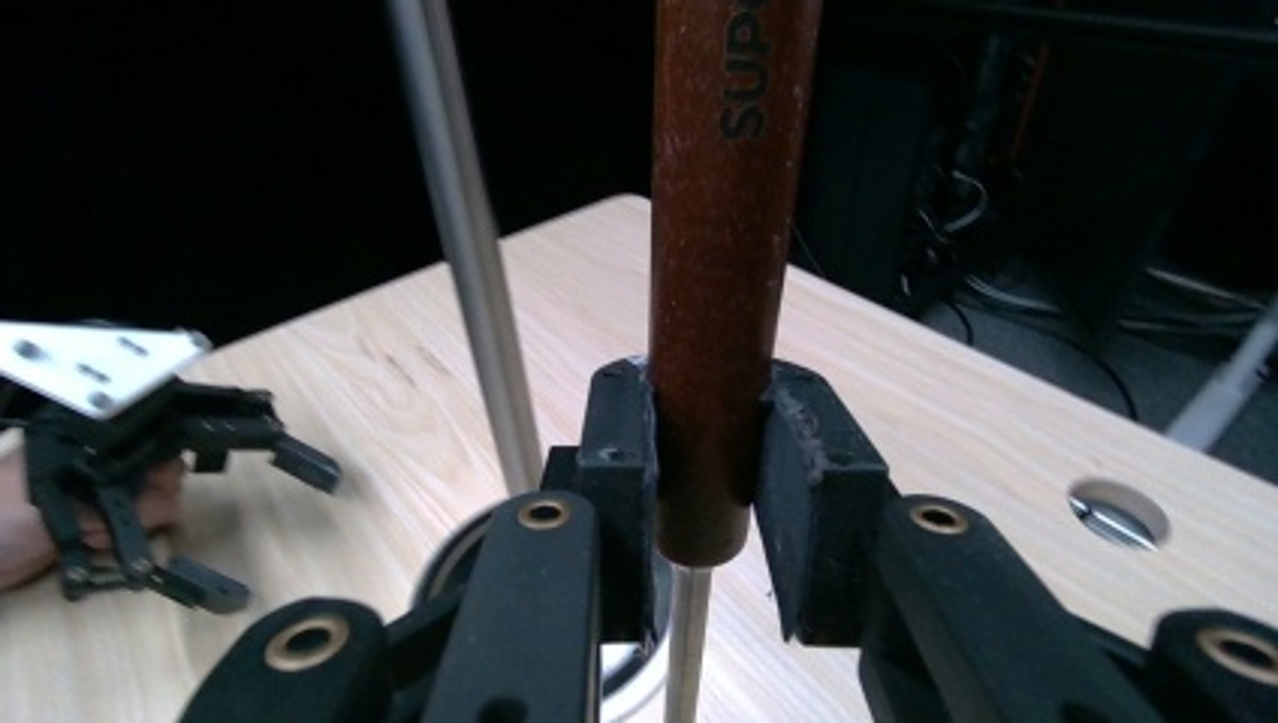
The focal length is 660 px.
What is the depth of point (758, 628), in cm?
32.4
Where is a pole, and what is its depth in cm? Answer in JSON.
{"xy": [468, 257], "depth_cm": 21.7}
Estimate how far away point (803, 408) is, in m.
0.085
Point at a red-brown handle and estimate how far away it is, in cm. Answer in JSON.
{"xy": [724, 257], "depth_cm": 7.9}
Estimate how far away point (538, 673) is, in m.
0.049
